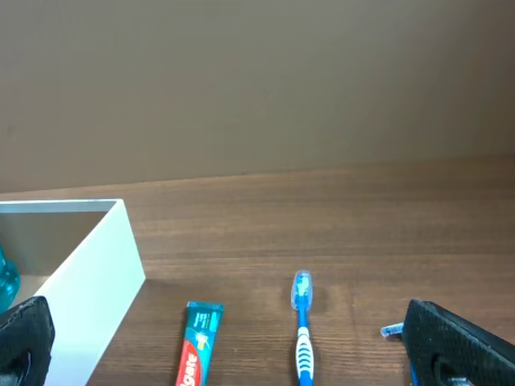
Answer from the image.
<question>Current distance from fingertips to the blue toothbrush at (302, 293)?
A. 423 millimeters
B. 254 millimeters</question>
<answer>B</answer>
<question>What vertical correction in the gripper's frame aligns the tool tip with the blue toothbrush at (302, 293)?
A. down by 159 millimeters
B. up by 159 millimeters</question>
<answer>A</answer>
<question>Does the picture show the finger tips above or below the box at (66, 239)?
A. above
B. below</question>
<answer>B</answer>
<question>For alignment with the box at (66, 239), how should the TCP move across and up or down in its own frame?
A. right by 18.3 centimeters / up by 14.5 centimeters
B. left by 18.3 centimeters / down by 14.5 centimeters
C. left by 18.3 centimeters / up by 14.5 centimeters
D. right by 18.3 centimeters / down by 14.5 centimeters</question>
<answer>B</answer>
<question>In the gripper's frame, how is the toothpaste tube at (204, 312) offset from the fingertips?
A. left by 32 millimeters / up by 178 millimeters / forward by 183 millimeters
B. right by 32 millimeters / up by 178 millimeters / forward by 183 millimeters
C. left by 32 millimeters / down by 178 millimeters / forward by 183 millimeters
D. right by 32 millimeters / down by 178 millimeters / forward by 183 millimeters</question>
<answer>C</answer>
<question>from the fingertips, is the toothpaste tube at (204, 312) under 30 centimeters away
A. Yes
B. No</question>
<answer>A</answer>
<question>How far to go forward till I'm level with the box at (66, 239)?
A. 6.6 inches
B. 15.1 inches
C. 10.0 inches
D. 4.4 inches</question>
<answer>C</answer>
